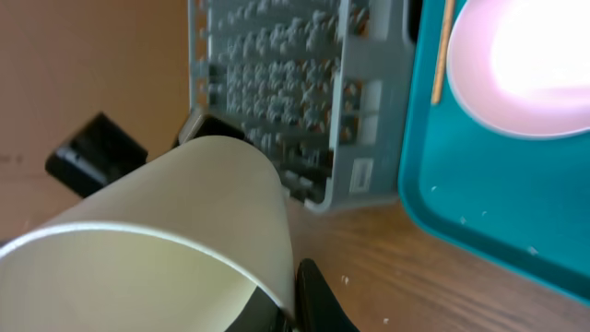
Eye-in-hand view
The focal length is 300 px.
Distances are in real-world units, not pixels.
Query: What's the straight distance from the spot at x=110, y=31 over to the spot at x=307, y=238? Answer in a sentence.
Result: The direct distance between the spot at x=110, y=31 and the spot at x=307, y=238 works out to 0.670 meters.
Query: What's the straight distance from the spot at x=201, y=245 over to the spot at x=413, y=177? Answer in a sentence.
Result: The direct distance between the spot at x=201, y=245 and the spot at x=413, y=177 works out to 0.288 meters.
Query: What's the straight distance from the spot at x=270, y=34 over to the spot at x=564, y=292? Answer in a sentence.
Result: The direct distance between the spot at x=270, y=34 and the spot at x=564, y=292 works out to 0.481 meters.
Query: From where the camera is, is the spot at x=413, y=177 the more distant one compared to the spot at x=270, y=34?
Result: no
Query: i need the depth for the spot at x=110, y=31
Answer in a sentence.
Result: The spot at x=110, y=31 has a depth from the camera of 0.708 meters.
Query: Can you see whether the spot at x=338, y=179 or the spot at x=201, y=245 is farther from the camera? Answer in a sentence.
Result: Comparing the spot at x=201, y=245 and the spot at x=338, y=179, the more distant object is the spot at x=338, y=179.
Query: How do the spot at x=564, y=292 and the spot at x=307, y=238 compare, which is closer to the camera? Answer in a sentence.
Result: Between the spot at x=564, y=292 and the spot at x=307, y=238, the lens is nearest to the spot at x=564, y=292.
